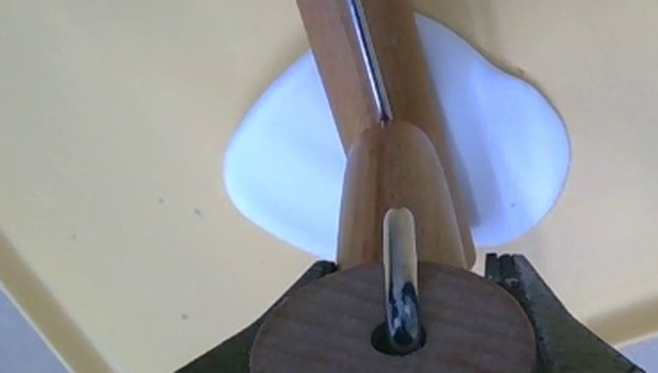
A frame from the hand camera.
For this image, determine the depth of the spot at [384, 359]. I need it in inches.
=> 4 inches.
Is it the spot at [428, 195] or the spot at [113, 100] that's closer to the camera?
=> The spot at [428, 195].
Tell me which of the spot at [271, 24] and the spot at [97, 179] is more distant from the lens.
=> The spot at [97, 179].
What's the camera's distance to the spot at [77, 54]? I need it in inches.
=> 11 inches.
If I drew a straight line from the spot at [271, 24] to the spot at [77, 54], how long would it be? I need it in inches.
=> 3 inches.
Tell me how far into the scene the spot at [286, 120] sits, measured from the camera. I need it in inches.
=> 10 inches.
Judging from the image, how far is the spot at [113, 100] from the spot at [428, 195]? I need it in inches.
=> 6 inches.
